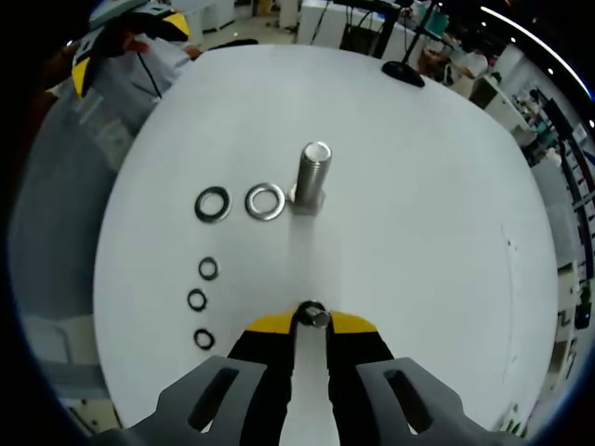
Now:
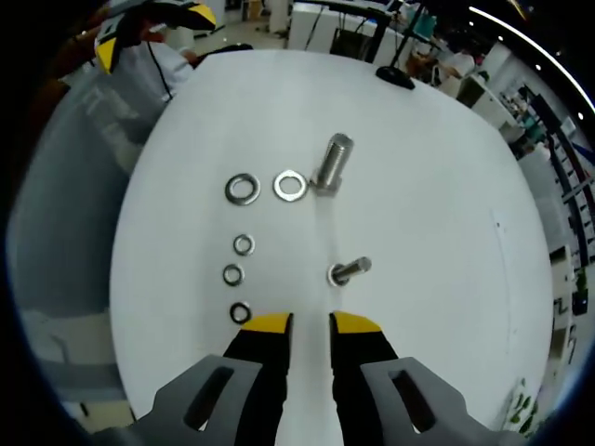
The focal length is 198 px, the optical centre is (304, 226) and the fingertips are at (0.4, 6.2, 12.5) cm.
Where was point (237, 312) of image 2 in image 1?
[200, 336]
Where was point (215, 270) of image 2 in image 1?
[181, 293]
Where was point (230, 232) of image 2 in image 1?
[196, 253]
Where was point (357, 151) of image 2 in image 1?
[347, 158]
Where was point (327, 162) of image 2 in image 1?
[302, 179]
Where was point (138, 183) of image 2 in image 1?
[118, 196]
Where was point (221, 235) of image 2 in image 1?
[188, 256]
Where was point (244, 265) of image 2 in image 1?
[208, 290]
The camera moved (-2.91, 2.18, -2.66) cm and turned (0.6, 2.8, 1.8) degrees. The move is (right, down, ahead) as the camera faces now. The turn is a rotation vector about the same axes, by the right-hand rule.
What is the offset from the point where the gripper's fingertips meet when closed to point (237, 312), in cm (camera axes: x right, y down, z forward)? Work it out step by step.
In image 1: (200, 336)
Lens distortion: too large to triangulate
Estimated depth ≈ 14.4 cm
Right of the camera ≈ -5.5 cm
Down from the camera ≈ 7.0 cm
Offset = (right, down, depth) − fingertips = (-5.5, 7.0, 14.4) − (0.4, 6.2, 12.5) = (-5.9, 0.8, 1.9) cm
Between the fingers? no
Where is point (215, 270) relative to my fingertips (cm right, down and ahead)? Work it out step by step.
In image 1: (181, 293)
Lens distortion: too large to triangulate
Estimated depth ≈ 15.4 cm
Right of the camera ≈ -7.6 cm
Down from the camera ≈ 3.8 cm
Offset = (right, down, depth) − fingertips = (-7.6, 3.8, 15.4) − (0.4, 6.2, 12.5) = (-8.0, -2.4, 2.9) cm
Between the fingers? no
